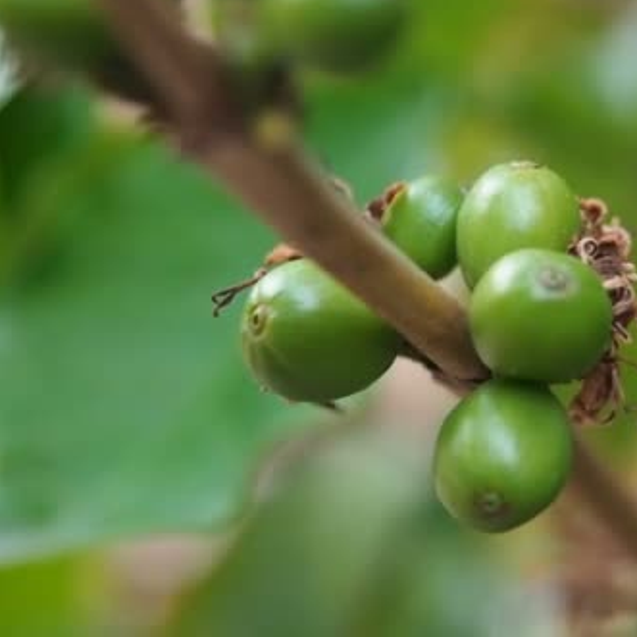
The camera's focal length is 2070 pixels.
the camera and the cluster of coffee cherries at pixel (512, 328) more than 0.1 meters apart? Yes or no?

yes

